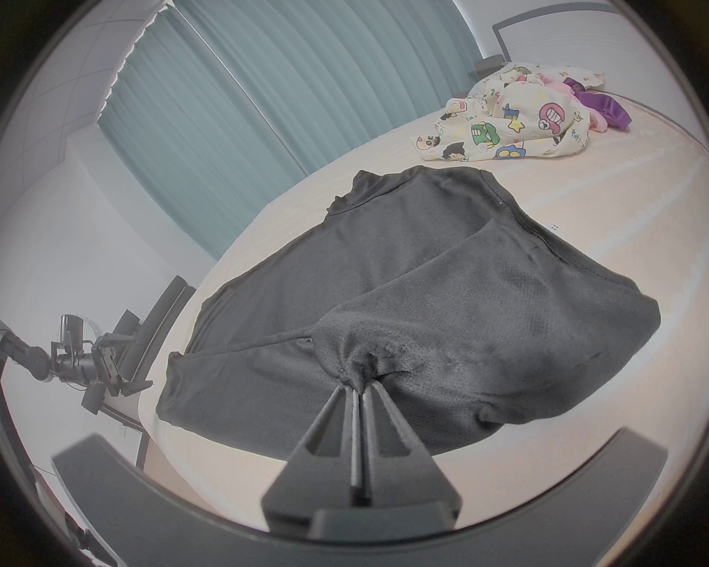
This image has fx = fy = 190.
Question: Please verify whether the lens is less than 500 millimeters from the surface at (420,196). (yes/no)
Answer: yes

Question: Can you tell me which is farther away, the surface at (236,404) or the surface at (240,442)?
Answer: the surface at (236,404)

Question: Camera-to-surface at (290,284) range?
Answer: around 242 millimeters

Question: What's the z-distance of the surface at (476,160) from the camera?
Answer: around 227 millimeters

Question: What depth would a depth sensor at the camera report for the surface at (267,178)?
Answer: around 1497 millimeters

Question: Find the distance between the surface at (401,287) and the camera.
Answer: around 122 millimeters

